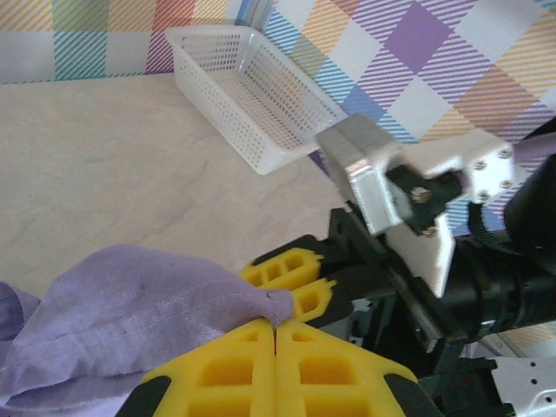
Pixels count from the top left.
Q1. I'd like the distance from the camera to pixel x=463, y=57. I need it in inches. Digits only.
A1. 22.5

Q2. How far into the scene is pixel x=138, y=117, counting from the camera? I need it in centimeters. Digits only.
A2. 60.5

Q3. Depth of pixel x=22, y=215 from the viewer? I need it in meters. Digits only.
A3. 0.420

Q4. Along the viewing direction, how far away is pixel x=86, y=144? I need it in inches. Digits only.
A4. 20.6

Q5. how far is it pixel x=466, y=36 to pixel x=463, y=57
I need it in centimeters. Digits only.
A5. 3.2

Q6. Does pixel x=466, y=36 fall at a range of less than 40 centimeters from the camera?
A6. nope

